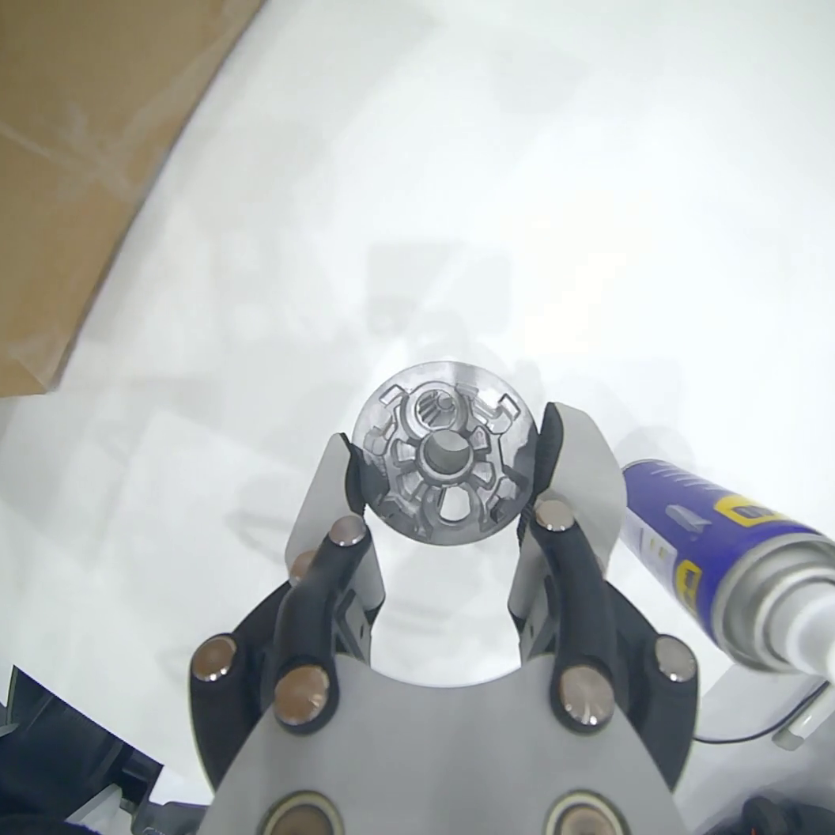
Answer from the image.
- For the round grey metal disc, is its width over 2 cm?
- yes
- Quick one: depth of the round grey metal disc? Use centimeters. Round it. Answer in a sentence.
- It's roughly 11 cm from the lens.
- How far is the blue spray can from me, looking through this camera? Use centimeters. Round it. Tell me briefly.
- Maybe 12 cm.
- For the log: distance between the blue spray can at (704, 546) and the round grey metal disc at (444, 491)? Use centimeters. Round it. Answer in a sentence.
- I get 8 cm.
